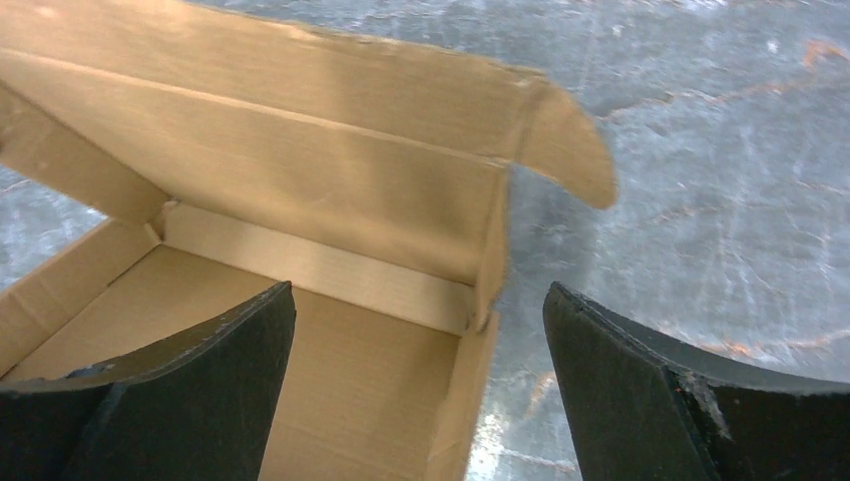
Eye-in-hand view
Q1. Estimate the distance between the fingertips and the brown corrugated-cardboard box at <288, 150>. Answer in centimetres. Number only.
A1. 6.4

